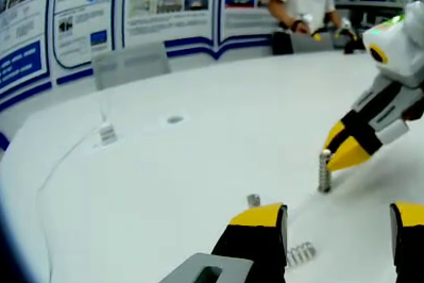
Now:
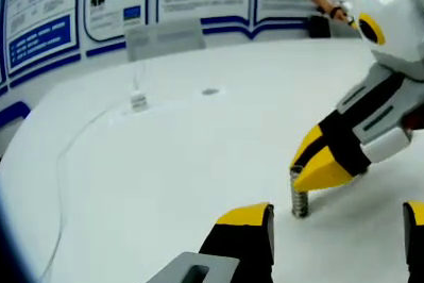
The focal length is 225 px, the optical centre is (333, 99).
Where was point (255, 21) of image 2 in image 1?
[219, 41]
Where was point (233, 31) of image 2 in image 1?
[197, 52]
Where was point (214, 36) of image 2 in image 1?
[179, 59]
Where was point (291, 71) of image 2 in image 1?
[254, 92]
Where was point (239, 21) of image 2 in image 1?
[203, 42]
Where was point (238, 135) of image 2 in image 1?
[203, 163]
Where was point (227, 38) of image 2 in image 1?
[192, 60]
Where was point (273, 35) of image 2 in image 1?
[238, 54]
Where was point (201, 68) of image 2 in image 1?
[166, 95]
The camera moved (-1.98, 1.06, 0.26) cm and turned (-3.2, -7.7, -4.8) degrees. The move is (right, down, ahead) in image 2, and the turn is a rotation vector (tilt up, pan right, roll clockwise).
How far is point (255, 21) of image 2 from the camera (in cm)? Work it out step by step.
In image 1: (219, 41)
Lens distortion: too large to triangulate
Estimated depth ≈ 220.8 cm
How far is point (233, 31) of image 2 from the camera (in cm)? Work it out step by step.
In image 1: (197, 52)
Lens distortion: too large to triangulate
Estimated depth ≈ 206.7 cm
